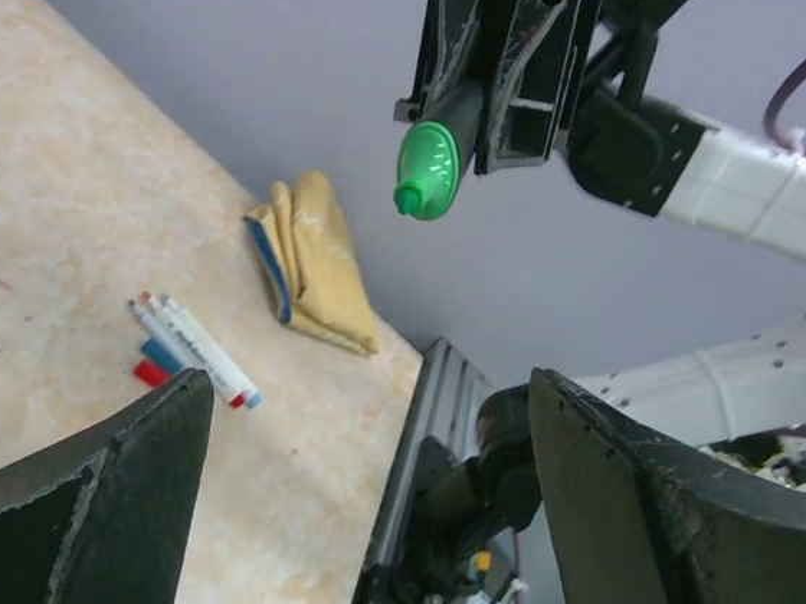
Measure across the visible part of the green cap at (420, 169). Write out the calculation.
Real size ≈ 1.7 cm
Opposite edges: (397, 167), (457, 173)
Size in the image = √((457 − 397)² + (173 − 167)²) = 60 px
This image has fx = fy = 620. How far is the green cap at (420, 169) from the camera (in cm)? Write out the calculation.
Distance = focal length × real size ÷ size in the image = 620 × 1.7 ÷ 60 = 17.6 cm
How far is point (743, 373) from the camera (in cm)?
41.5
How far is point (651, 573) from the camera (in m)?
0.082
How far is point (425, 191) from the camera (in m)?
0.160
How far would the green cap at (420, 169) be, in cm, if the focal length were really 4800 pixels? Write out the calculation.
Distance = focal length × real size ÷ size in the image = 4800 × 1.7 ÷ 60 = 136.0 cm
